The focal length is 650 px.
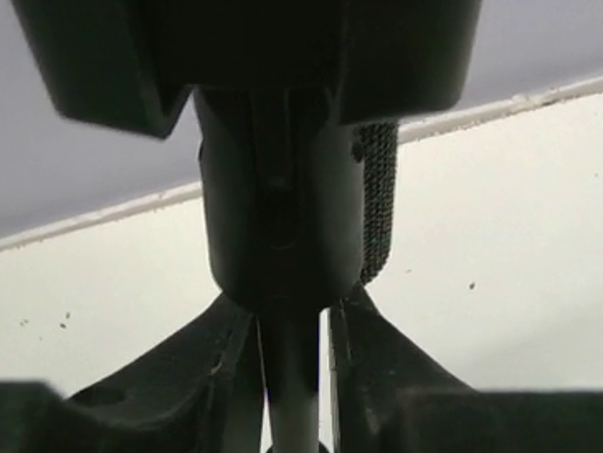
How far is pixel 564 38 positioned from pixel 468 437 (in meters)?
0.48

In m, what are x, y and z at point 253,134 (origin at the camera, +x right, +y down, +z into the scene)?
(-0.006, -0.011, 0.079)

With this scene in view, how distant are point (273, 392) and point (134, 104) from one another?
0.07 meters

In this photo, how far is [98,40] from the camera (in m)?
0.06

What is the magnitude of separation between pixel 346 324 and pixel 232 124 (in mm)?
41

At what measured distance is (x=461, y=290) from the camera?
373mm

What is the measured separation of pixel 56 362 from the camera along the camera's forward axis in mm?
373

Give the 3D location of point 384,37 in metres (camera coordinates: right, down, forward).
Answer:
(0.008, -0.018, 0.062)

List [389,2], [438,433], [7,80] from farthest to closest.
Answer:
[7,80] > [389,2] > [438,433]

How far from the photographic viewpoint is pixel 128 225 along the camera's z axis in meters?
0.43

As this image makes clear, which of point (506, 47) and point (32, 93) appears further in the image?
point (506, 47)

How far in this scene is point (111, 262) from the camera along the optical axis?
0.41m

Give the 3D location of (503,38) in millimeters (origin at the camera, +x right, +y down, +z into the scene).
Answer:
(139, -129, 433)

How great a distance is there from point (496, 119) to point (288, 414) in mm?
381

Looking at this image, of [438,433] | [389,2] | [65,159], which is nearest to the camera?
[438,433]

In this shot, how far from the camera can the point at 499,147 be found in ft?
1.44

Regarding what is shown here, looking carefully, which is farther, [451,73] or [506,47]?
[506,47]

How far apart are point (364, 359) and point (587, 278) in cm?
31.9

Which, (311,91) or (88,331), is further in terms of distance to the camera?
(88,331)

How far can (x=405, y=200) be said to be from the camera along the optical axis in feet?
1.37

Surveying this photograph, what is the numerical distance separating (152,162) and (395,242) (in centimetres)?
16.8

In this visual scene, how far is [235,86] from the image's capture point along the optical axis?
6.9 centimetres

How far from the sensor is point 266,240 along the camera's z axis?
0.09 metres
